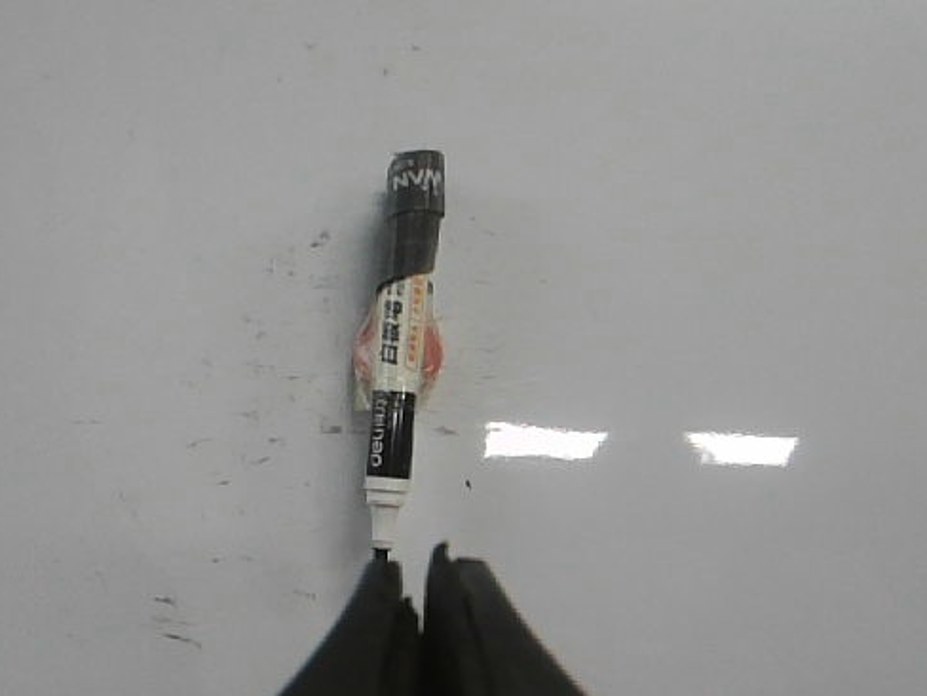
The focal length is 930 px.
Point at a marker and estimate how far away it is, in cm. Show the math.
Location: (401, 341)
Edges: (398, 514), (407, 153)
Size in the image = √((407 − 398)² + (514 − 153)²) = 361 px
Real size ≈ 12.2 cm
Depth = focal length × real size / size in the image = 930 × 12.2 / 361 = 31.4 cm
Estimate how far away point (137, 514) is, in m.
0.32
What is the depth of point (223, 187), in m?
0.34
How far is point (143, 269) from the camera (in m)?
0.33
